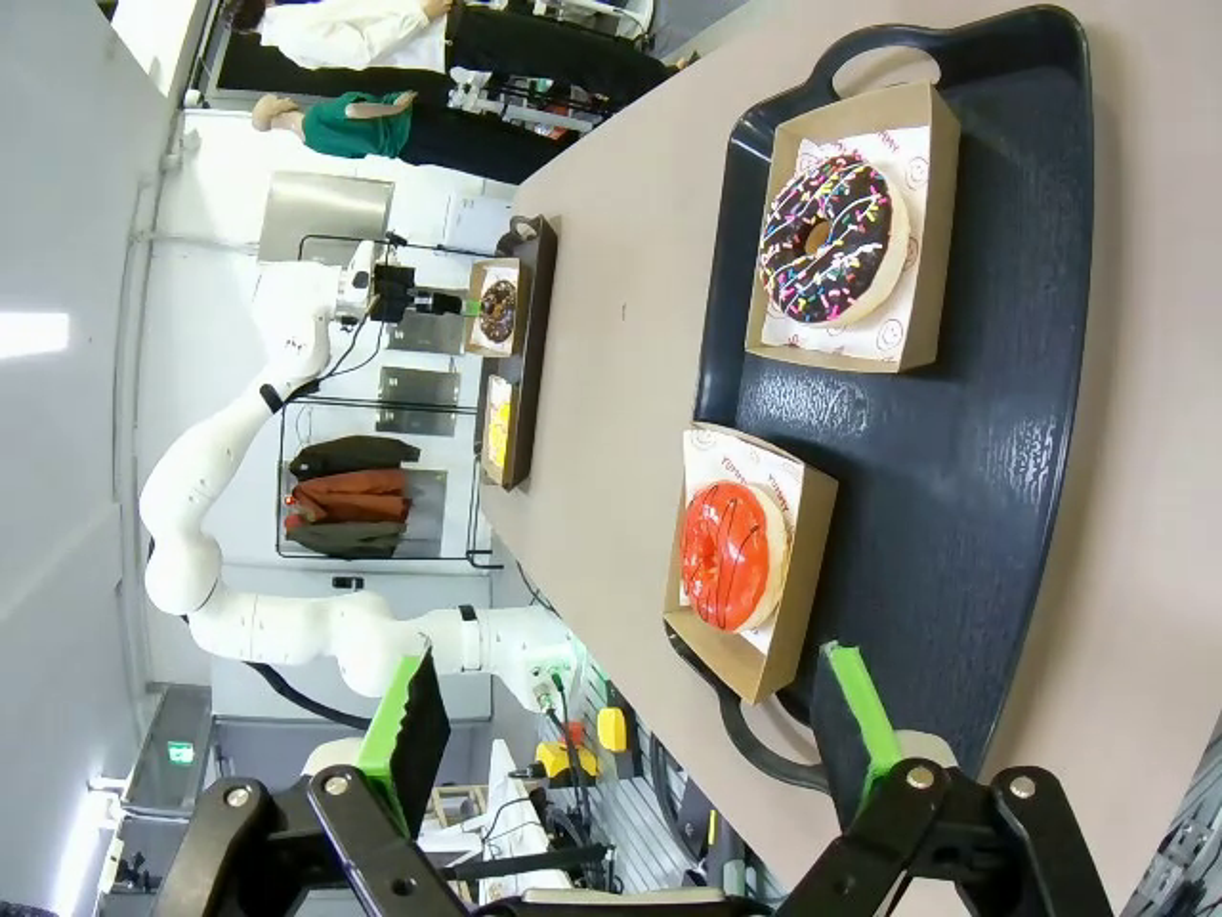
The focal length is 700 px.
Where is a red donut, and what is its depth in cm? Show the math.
Pixel: (732, 543)
Edge pixels: (733, 484), (733, 631)
Size in the image = 631 - 484 = 147 px
Actual size ≈ 9.0 cm
Depth = focal length * actual size / size in the image = 700 * 9.0 / 147 = 42.9 cm
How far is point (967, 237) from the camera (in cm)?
29.1
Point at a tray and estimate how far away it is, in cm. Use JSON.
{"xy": [944, 453], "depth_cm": 30.5}
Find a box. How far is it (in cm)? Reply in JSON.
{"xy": [892, 125], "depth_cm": 30.1}
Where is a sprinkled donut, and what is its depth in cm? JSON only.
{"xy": [829, 285], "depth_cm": 33.2}
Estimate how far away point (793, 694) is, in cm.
39.4
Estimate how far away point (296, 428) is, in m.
4.001
